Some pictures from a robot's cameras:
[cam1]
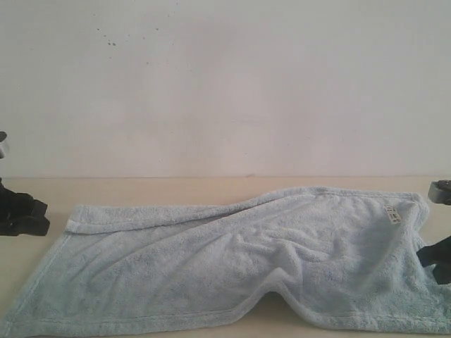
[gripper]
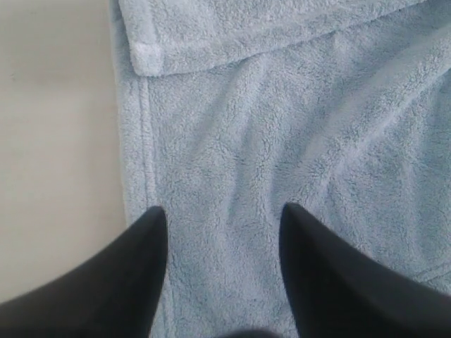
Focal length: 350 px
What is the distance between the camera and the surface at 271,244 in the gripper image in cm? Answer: 23.6 cm.
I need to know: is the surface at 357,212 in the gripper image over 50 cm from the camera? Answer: No.
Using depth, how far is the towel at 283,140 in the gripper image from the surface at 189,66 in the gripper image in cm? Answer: 8.8 cm.
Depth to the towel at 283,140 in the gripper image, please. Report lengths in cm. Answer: 25.6 cm.
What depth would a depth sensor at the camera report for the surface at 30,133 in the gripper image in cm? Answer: 24.2 cm.
